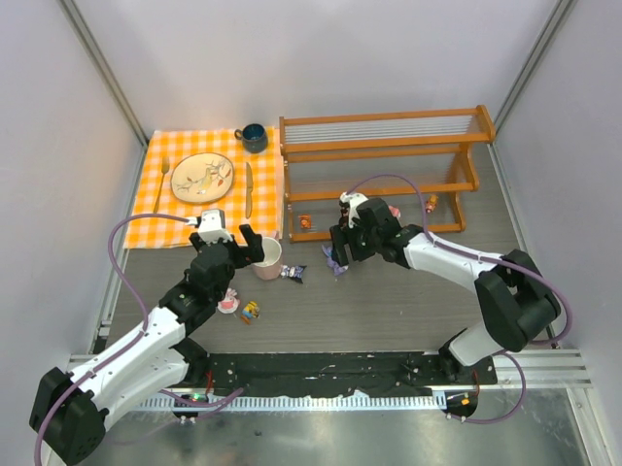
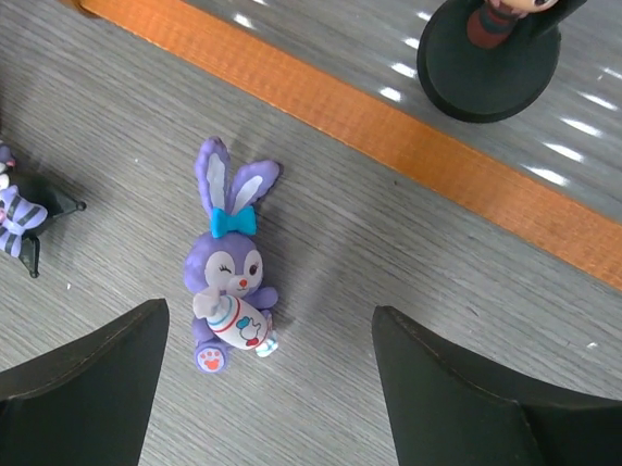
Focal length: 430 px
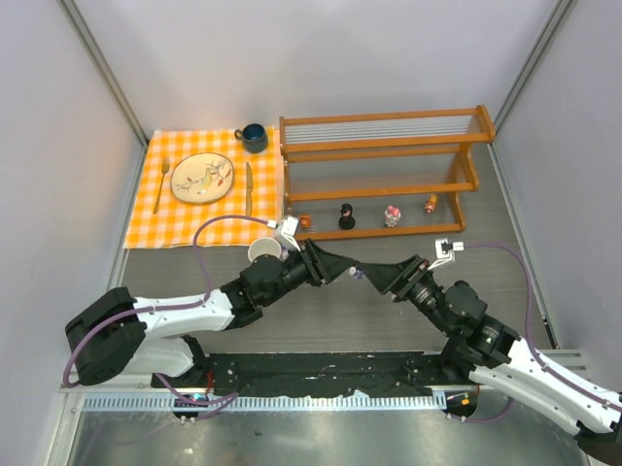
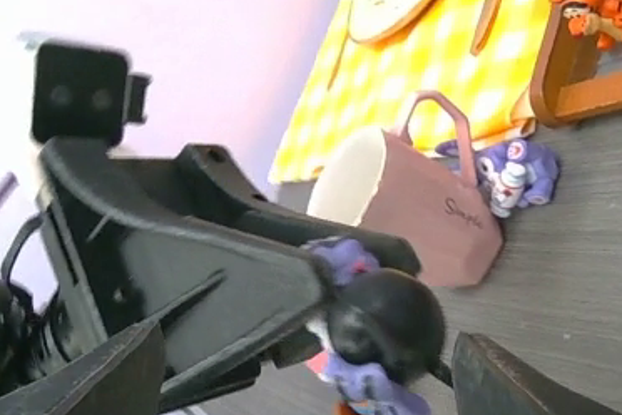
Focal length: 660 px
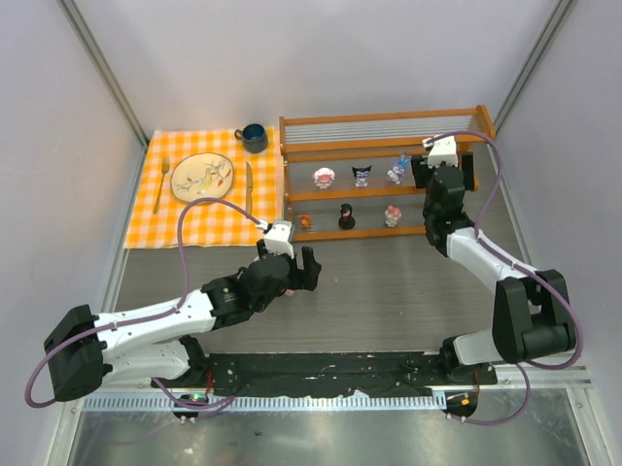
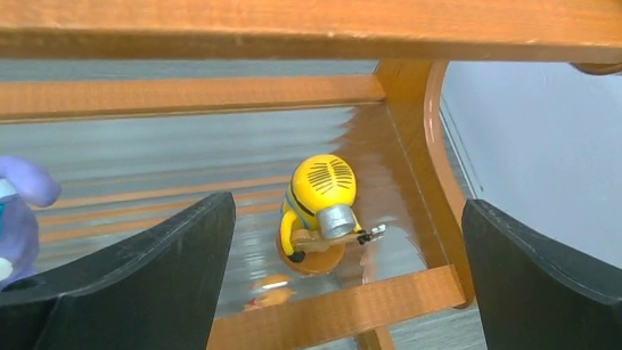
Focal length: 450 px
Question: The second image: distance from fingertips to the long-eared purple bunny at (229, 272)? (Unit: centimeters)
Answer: 3.2 cm

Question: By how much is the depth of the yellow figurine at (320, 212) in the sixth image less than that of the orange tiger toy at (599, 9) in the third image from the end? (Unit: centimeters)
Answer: 17.7 cm

